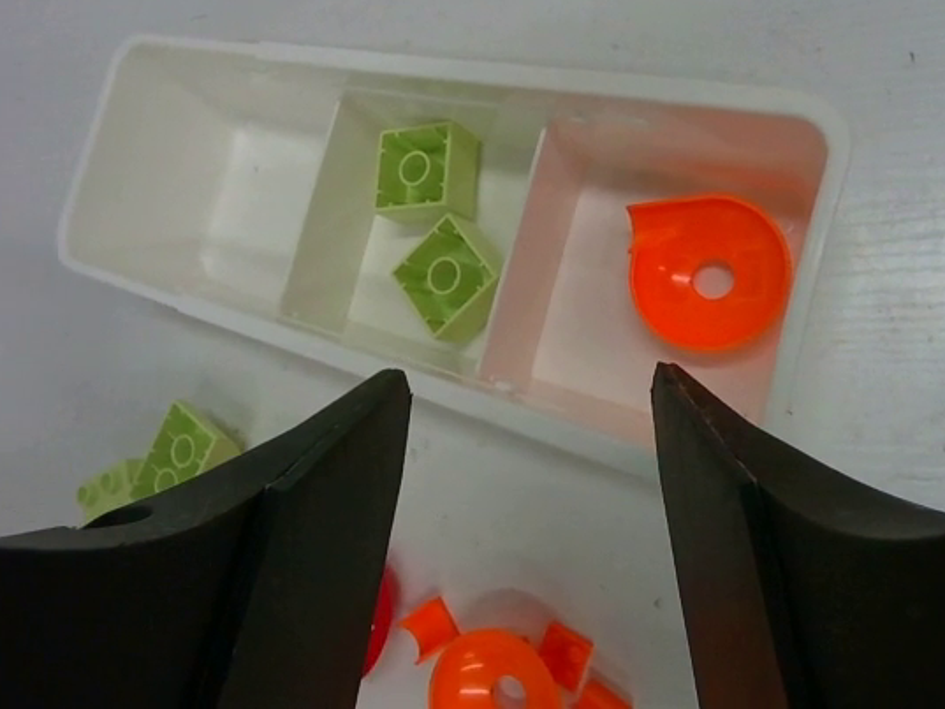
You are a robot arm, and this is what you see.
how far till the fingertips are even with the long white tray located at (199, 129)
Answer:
roughly 17.9cm
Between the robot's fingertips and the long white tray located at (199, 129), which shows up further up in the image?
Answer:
the long white tray located at (199, 129)
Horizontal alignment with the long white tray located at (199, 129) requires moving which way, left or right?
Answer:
left
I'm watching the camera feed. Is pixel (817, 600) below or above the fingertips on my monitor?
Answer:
below
